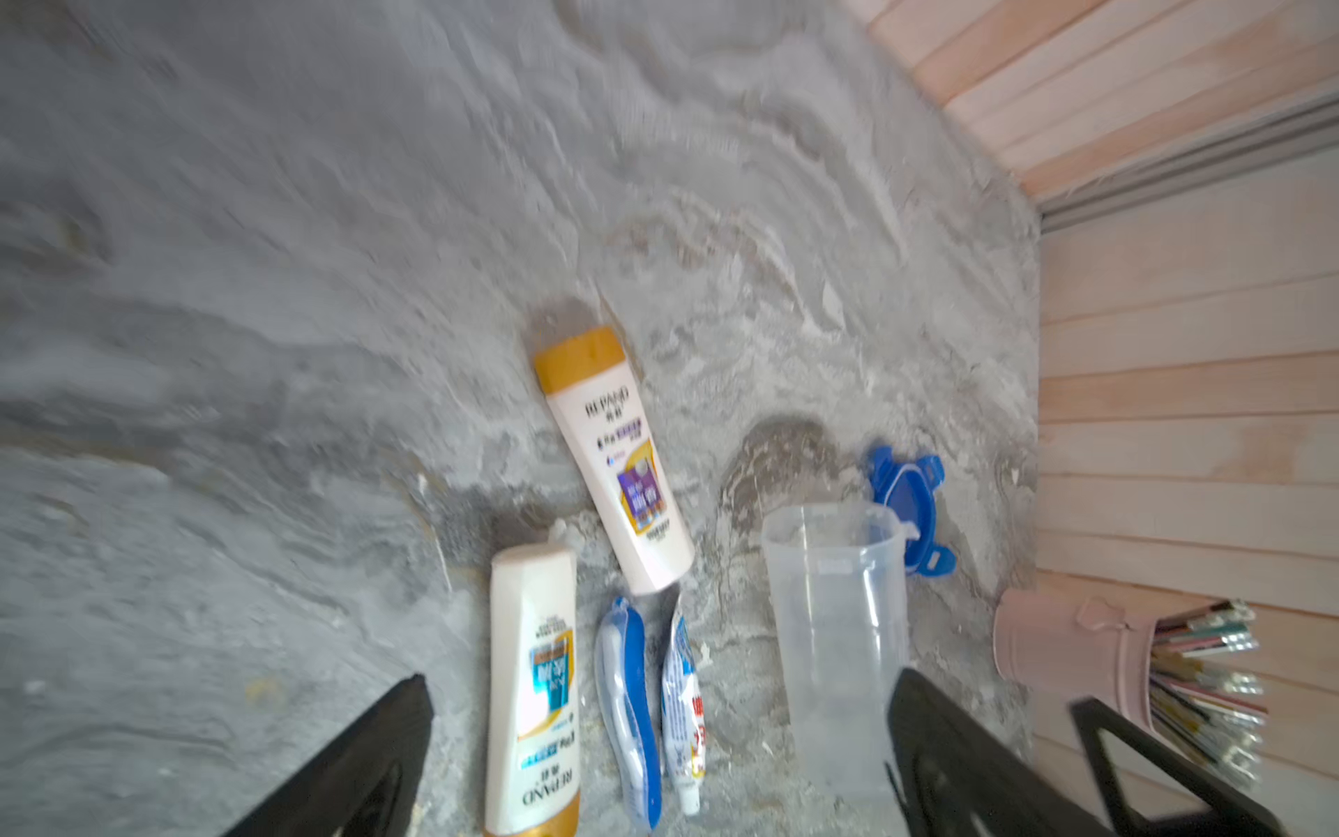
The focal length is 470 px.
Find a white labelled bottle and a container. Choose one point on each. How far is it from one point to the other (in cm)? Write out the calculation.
White labelled bottle: at (532, 800), depth ≈ 19.0 cm
Container: at (588, 381), depth ≈ 20.3 cm
Gap in the image plane ≈ 16.1 cm
Depth gap = 20.3 - 19.0 = 1.3 cm
Total distance = √(gap in the image plane² + depth gap²) = √(16.1² + 1.3²) = 16.2 cm
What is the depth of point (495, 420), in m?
0.206
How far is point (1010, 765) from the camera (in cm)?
6.6
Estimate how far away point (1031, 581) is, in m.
0.540
